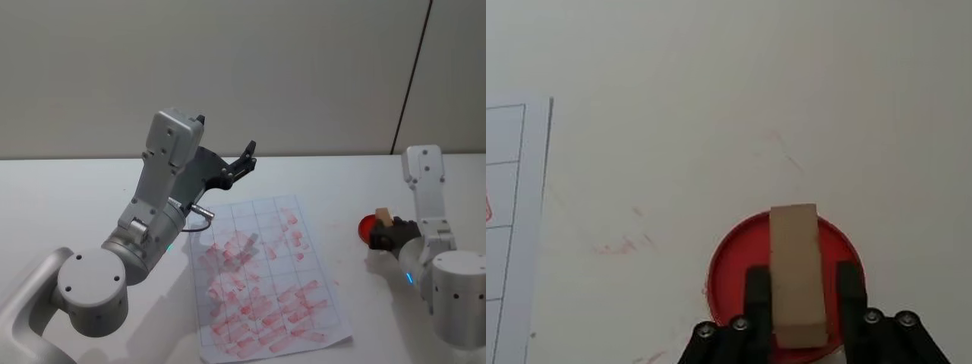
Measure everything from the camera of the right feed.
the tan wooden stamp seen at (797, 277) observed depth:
17.2 centimetres
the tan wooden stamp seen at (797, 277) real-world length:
5.0 centimetres
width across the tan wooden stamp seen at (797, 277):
1.8 centimetres
